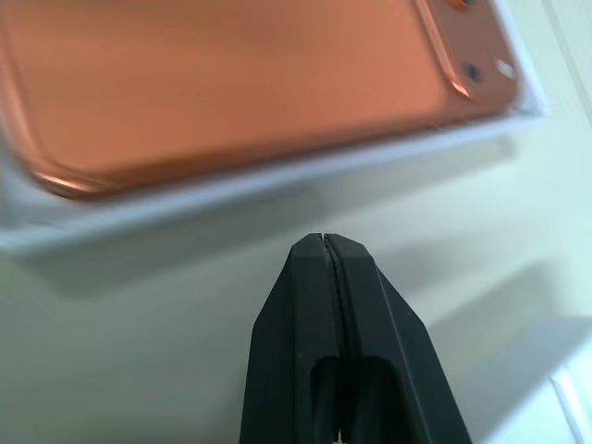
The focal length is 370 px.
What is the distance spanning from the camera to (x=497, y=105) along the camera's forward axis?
0.447 ft

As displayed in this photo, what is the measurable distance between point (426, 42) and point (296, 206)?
7.9cm

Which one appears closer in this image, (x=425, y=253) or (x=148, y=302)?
(x=148, y=302)

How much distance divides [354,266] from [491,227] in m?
0.102

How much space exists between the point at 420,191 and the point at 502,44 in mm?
70

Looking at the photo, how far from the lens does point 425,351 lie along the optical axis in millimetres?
62

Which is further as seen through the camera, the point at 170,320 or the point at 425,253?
the point at 425,253

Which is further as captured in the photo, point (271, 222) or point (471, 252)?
point (471, 252)

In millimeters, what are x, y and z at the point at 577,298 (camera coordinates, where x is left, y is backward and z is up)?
(-129, -163, -35)

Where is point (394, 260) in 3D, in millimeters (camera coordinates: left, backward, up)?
(-34, -122, -13)

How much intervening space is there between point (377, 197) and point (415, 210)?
1.8cm

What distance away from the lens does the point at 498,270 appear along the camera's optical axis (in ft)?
0.474

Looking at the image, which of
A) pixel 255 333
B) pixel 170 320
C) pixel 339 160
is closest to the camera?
pixel 255 333

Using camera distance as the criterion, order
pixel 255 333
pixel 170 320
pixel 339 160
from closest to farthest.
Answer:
pixel 255 333 < pixel 170 320 < pixel 339 160

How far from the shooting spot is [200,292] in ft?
0.299

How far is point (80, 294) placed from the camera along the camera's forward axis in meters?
0.081

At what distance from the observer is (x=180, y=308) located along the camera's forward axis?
0.291 feet

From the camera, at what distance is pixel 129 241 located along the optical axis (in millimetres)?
86

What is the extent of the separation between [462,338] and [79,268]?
0.392 ft

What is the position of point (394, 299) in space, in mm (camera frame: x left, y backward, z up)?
(-20, -70, -15)

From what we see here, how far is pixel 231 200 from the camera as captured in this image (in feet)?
0.319

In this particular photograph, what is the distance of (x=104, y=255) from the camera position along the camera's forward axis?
0.084 m

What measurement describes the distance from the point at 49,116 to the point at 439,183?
12.7 centimetres
